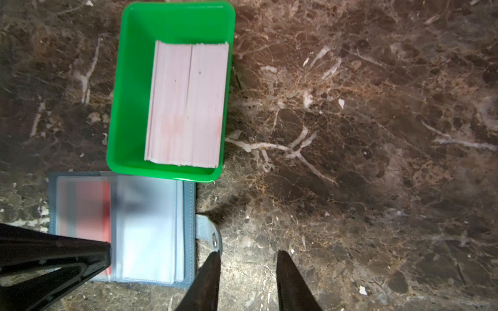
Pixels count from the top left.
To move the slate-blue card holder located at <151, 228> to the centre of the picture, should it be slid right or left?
Right.
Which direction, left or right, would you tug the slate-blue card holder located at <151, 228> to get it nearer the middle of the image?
Right.
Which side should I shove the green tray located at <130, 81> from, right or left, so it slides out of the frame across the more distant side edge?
Left.
